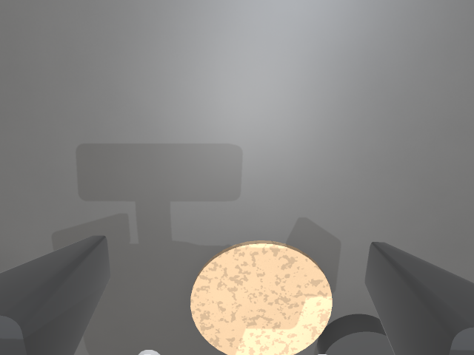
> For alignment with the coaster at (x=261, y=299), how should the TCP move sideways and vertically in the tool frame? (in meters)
right 0.014, down 0.083
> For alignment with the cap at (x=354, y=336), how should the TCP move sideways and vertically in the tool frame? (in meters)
right 0.071, down 0.100
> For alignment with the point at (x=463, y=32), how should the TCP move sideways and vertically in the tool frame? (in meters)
right 0.112, up 0.076
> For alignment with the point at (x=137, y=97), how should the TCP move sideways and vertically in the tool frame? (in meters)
left 0.055, up 0.044
